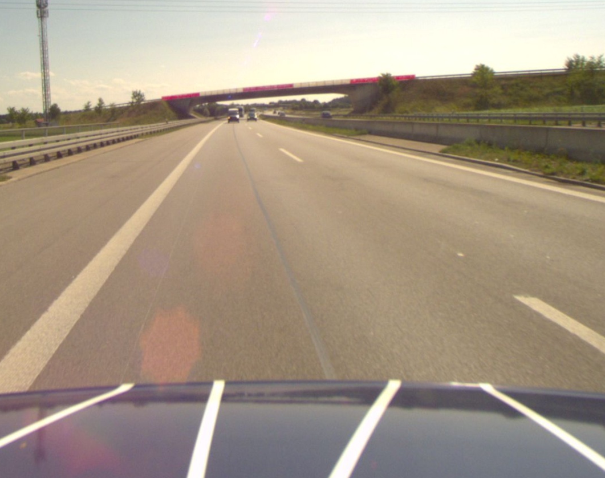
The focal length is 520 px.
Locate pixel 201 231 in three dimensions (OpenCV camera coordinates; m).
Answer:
(-1.45, -0.09, 7.38)

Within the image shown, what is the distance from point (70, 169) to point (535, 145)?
13463 mm

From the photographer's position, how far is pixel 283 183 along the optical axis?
12.1 m

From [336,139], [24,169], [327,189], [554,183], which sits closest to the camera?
[327,189]

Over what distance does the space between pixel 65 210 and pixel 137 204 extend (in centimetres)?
133

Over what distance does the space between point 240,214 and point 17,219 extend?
371 cm

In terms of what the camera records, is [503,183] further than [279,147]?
No

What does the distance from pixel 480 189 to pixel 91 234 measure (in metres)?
7.75

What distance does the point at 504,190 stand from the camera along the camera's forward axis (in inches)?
437

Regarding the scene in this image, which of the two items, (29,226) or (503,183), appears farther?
(503,183)

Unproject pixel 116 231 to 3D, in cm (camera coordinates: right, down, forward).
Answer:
(-268, -7, 731)

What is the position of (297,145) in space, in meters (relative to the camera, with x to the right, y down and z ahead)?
(-0.28, -4.30, 24.14)

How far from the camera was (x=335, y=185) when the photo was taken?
11.6 metres

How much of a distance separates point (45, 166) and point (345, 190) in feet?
33.3

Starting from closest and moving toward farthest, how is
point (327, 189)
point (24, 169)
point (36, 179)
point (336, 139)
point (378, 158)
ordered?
point (327, 189), point (36, 179), point (24, 169), point (378, 158), point (336, 139)

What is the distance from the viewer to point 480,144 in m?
17.5

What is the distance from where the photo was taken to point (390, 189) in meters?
11.2

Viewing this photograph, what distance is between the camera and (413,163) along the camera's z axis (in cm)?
1587

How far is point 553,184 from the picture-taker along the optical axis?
469 inches

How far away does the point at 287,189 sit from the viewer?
11.1 m

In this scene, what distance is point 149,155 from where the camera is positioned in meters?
20.3

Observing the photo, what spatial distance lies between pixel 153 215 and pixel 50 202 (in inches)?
101

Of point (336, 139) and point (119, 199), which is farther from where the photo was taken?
point (336, 139)
